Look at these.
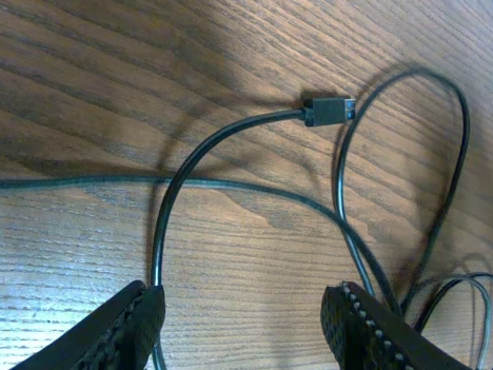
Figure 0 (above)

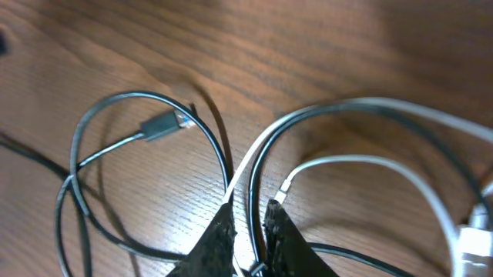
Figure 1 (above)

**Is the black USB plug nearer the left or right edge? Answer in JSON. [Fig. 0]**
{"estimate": "right"}

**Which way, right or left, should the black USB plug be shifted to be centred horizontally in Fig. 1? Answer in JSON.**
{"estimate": "right"}

